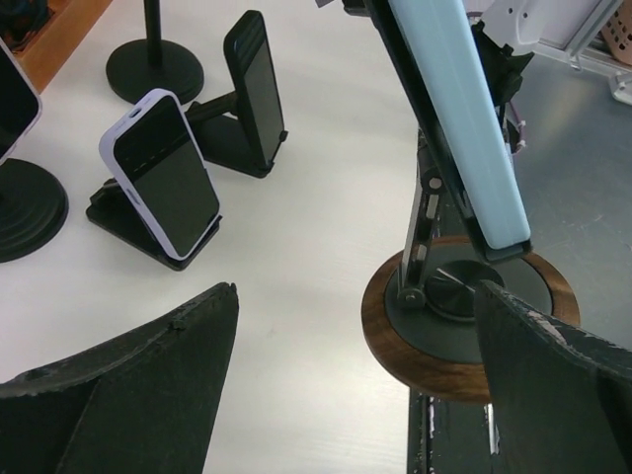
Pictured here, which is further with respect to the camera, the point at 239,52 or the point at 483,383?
the point at 239,52

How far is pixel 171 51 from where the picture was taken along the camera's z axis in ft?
1.852

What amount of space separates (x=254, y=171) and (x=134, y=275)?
0.558 ft

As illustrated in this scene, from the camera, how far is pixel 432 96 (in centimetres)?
9.5

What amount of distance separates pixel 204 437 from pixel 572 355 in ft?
0.314

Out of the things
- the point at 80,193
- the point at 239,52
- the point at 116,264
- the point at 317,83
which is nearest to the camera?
the point at 239,52

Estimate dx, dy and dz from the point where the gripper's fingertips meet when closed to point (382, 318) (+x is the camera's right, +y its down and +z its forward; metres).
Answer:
(0.015, 0.016, 0.033)

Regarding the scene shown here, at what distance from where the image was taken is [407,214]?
20.43 inches

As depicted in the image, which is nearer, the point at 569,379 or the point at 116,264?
the point at 569,379

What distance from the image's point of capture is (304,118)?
57.1cm

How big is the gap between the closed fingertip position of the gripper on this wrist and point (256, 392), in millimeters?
276

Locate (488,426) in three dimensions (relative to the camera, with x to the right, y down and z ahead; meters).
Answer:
(0.169, 0.185, 0.400)

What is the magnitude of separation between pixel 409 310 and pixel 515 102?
0.633 m

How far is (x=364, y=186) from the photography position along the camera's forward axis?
0.532 metres

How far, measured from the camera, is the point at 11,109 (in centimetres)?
33.9

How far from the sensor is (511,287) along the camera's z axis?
0.174 metres

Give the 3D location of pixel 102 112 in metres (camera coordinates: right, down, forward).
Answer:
(-0.245, -0.145, 0.519)

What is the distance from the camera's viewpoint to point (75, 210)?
45.1 cm

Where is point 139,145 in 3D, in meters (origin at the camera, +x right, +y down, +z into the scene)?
(-0.128, -0.067, 0.328)

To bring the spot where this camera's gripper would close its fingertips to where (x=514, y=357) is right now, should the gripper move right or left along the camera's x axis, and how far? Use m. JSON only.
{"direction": "right", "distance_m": 0.037}

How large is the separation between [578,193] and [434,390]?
1.867ft

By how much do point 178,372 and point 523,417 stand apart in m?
0.083

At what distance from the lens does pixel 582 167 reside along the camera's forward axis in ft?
2.046

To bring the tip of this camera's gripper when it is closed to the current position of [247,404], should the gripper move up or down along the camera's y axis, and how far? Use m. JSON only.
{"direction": "down", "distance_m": 0.128}

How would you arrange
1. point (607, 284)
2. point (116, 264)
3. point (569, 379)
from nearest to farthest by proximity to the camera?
point (569, 379)
point (116, 264)
point (607, 284)

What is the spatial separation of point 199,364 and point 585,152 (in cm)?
72.3

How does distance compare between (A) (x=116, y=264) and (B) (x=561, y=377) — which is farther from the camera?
(A) (x=116, y=264)
